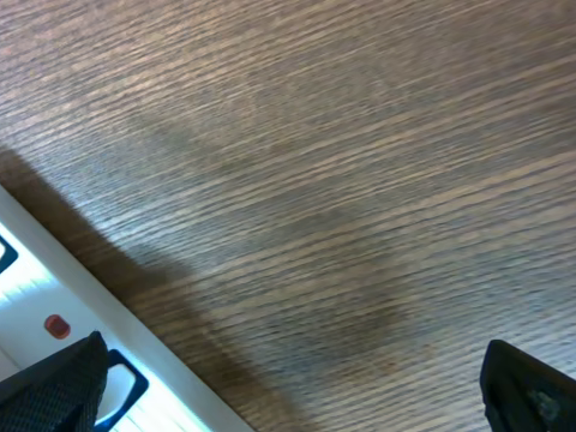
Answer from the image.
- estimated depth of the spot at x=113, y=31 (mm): 138
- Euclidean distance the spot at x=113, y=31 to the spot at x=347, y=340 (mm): 133
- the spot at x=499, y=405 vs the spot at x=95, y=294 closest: spot at x=499, y=405
